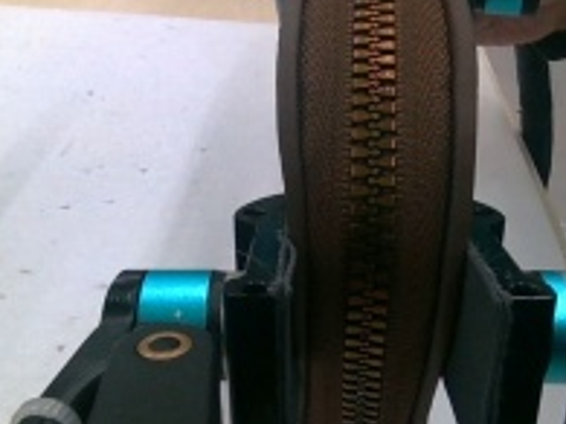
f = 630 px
how far apart point (x=259, y=262) and the pouch at (x=367, y=155)
[cm] No need to be exact. Answer in JSON.
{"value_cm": 2}
In this picture, how far from the camera is the pouch at (x=367, y=155) in cm? No need to be exact. Answer in JSON.
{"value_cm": 8}
Point (x=352, y=378) and point (x=7, y=4): distance in cm? No need to be exact. Answer in JSON.
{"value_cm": 47}
Would you say point (x=393, y=248) or point (x=7, y=4) is farther from the camera? Answer in JSON.
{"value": "point (x=7, y=4)"}
Is point (x=259, y=262) less than 6cm away from where the picture was taken? Answer in JSON.
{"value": false}
Relative to the camera, is point (x=76, y=129) farther off than point (x=303, y=196)? Answer in JSON.
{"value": true}
